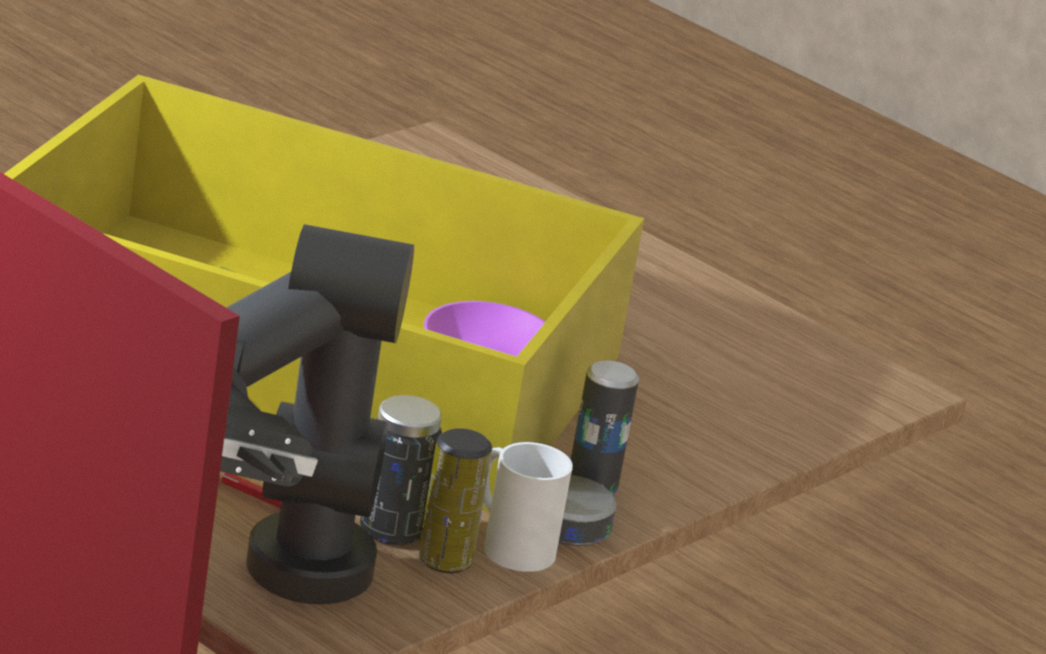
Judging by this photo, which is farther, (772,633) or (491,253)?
(772,633)

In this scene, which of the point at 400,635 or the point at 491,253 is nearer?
the point at 400,635

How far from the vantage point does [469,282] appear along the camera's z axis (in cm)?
350.7

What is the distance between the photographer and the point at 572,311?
3.210 m

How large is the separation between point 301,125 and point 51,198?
0.297 metres

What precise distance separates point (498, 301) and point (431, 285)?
0.259 ft

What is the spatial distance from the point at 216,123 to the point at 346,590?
766 mm

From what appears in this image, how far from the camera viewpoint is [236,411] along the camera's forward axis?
2661 mm

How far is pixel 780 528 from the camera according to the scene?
4.956 metres

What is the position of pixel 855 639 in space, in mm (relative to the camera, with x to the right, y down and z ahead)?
(490, 461, 4696)

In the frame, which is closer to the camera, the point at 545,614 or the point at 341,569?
the point at 341,569

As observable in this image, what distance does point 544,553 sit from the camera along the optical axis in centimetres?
306.2

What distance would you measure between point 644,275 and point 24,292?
3.820 ft

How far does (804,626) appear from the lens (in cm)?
470.7

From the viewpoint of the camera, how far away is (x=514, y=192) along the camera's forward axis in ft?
11.303

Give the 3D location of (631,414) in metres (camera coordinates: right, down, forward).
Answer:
(0.108, 0.087, 3.179)

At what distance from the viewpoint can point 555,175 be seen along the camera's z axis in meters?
6.024
